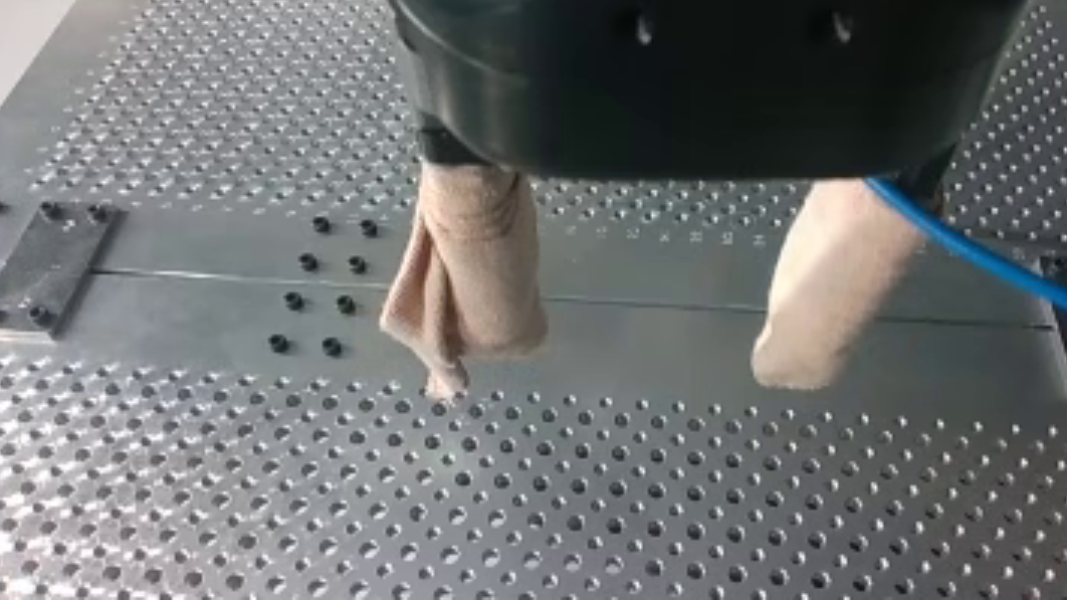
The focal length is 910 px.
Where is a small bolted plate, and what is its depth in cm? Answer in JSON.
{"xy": [25, 306], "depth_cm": 53.4}
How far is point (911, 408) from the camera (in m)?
0.502
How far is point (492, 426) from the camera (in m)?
0.496
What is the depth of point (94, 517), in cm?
46.0
